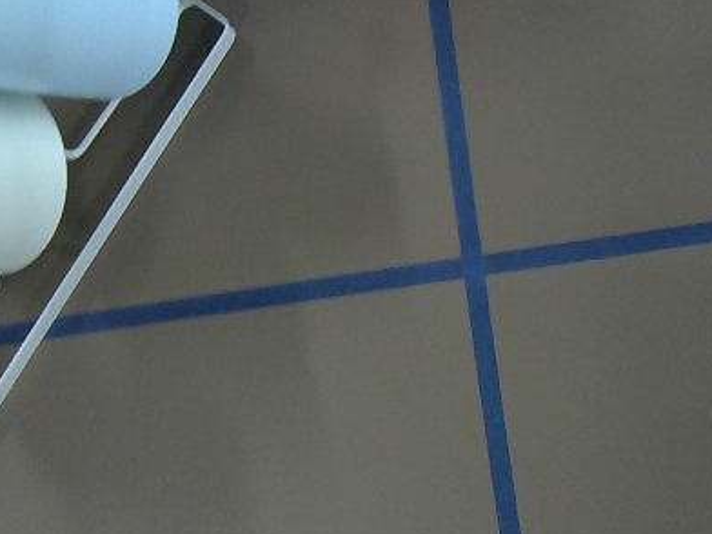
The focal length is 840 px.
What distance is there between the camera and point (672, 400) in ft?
1.310

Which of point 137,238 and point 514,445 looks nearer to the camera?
point 514,445

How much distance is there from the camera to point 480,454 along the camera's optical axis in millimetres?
408

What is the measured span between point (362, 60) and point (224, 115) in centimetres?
7.7

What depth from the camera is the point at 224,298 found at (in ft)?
1.415

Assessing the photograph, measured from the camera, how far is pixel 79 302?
1.445 ft

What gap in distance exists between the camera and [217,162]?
1.445 feet

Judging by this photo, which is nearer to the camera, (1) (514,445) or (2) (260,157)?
(1) (514,445)

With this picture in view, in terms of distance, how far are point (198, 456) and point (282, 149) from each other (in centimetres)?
16.0

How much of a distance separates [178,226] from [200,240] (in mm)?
14

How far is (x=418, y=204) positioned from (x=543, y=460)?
5.51 inches

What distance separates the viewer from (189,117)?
44.3 cm

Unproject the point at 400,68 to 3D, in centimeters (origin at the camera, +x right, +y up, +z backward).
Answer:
(2.3, 10.3, -43.4)

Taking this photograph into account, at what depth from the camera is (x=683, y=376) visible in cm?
40.0

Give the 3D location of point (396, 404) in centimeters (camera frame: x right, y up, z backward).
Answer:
(2.0, -6.8, -41.6)

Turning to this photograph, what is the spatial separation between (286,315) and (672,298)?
191mm

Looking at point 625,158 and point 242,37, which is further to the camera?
point 242,37

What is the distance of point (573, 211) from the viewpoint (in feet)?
1.362

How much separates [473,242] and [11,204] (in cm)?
21.5

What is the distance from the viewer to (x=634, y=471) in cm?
39.8

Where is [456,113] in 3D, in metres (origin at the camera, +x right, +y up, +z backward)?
(0.051, 0.078, -0.426)
